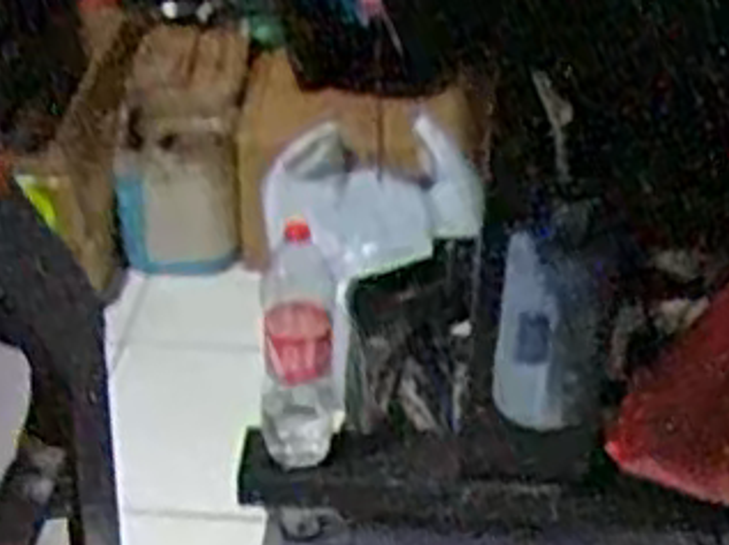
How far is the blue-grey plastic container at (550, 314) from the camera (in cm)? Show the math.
Opposite edges: (550, 225), (528, 430)
Physical size ≈ 21.3 cm
Size in the image = √((550 − 528)² + (430 − 225)²) = 206 px
Focal length ≈ 1360 px
Distance from the camera = focal length × physical size / size in the image = 1360 × 21.3 / 206 = 140.6 cm
